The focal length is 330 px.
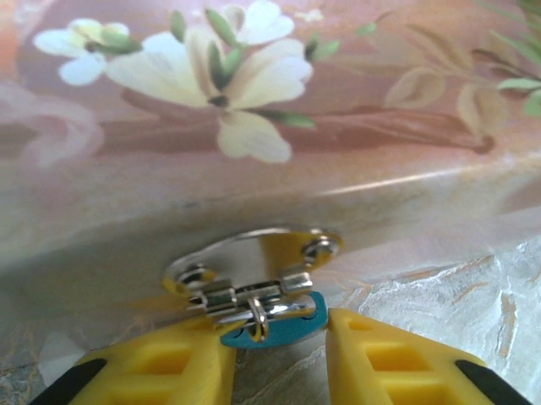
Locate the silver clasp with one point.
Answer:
(254,257)

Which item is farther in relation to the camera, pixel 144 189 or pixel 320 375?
pixel 320 375

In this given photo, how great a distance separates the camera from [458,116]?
0.142 ft

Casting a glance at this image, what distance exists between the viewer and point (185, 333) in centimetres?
7.4

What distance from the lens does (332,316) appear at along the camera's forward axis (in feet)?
0.27

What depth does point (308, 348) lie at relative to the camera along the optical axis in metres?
0.11

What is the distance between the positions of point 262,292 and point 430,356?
3.5 cm

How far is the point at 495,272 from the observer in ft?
0.42

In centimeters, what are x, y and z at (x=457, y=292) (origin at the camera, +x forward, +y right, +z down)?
(12.3, 6.9, 3.4)

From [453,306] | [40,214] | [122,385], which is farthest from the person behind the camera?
[453,306]

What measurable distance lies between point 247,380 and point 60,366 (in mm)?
56

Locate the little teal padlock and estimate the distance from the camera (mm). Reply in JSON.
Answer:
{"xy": [296, 327], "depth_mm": 83}

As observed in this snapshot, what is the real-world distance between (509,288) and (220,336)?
0.12 metres

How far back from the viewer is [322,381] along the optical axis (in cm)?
10.4

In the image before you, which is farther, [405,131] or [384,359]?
[384,359]

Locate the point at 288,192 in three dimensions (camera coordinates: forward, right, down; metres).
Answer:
(0.038, 0.002, -0.001)

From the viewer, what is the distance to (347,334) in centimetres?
7.3

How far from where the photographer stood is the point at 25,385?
0.311ft
